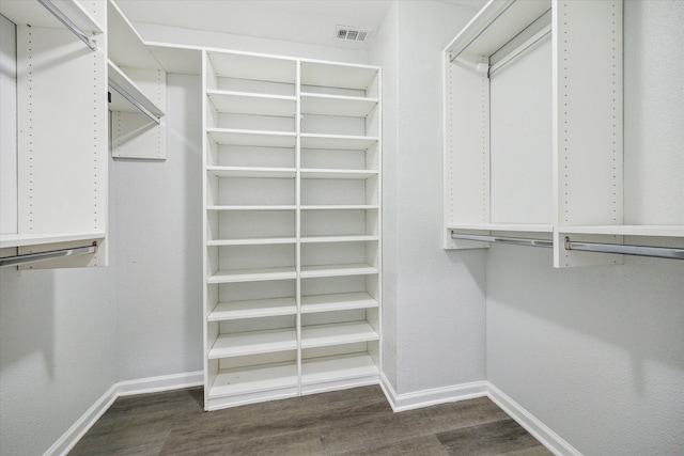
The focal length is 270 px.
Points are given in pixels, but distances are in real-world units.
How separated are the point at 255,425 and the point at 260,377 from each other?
33 cm

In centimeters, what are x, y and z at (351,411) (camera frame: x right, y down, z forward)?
(6, 116, 171)

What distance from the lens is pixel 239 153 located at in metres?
2.05

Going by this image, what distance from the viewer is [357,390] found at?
192cm

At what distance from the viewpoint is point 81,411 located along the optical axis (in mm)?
1543

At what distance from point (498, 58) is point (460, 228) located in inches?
42.7

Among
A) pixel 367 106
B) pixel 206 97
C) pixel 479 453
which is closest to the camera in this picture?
pixel 479 453

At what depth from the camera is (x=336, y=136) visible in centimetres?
184

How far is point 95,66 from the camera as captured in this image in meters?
1.17

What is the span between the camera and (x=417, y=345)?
5.74ft

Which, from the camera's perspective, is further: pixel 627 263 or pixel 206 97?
pixel 206 97

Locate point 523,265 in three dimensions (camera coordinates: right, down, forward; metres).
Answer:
(1.05, 0.22, 1.58)

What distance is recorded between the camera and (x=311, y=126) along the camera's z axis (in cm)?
213

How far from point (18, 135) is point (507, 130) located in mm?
2376

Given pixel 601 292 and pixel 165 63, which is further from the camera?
pixel 165 63

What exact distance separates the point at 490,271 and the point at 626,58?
1.23 meters

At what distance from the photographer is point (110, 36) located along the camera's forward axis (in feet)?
5.08

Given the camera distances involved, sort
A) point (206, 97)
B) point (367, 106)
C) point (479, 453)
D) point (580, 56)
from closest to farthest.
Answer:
point (580, 56)
point (479, 453)
point (206, 97)
point (367, 106)

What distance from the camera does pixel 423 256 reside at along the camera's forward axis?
5.73ft

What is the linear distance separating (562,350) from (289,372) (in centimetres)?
165

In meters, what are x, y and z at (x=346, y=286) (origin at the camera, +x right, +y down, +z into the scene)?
(0.04, 0.48, 2.21)

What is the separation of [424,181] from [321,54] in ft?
4.37

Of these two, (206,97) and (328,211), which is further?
(328,211)
